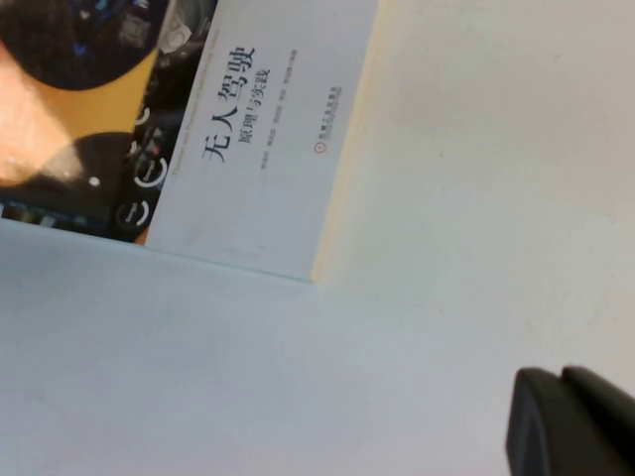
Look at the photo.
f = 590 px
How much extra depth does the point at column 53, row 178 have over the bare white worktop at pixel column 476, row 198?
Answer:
0.067 meters
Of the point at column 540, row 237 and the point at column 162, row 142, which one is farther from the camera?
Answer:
The point at column 162, row 142
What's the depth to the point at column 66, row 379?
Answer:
0.345 meters
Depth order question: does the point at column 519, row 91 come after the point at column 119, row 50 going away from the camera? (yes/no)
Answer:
No
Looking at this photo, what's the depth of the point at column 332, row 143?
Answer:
0.334 meters
